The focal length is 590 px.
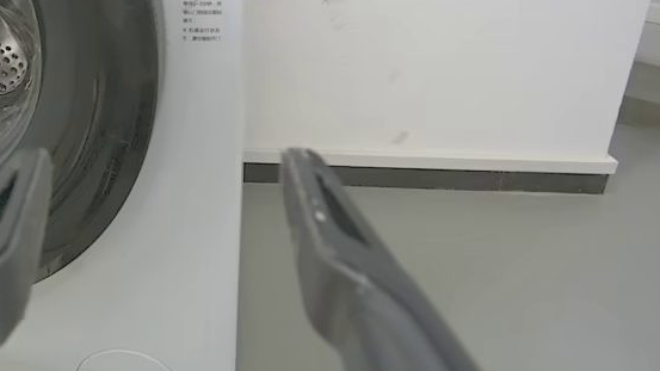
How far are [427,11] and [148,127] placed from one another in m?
0.74

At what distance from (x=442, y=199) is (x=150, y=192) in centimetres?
77.8

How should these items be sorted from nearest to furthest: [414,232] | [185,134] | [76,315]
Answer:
[185,134], [76,315], [414,232]

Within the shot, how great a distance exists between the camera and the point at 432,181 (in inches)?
47.55

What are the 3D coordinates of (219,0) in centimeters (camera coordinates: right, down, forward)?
(-7.7, -13.4, 41.5)

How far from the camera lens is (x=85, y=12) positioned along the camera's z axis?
0.37 meters

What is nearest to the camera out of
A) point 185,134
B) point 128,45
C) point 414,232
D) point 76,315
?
point 128,45

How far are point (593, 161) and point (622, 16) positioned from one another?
0.26 m

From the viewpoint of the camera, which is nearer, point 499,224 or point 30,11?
point 30,11

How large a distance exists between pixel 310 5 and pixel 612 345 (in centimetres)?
65.0

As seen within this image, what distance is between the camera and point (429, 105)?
1132 mm

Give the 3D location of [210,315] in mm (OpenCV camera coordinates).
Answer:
(-113, 125, 570)

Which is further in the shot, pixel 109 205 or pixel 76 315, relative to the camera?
pixel 76 315

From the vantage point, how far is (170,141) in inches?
18.41

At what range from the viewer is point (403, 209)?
114.6 centimetres

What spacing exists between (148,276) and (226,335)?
0.332 feet

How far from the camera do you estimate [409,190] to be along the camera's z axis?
1.21 m

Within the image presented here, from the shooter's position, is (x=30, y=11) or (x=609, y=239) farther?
(x=609, y=239)

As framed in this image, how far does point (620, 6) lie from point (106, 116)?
37.26 inches

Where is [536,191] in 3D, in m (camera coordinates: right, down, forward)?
(0.365, 0.006, 1.242)

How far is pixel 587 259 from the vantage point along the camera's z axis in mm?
1072

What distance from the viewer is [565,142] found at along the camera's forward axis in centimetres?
120.1

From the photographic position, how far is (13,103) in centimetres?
47.5
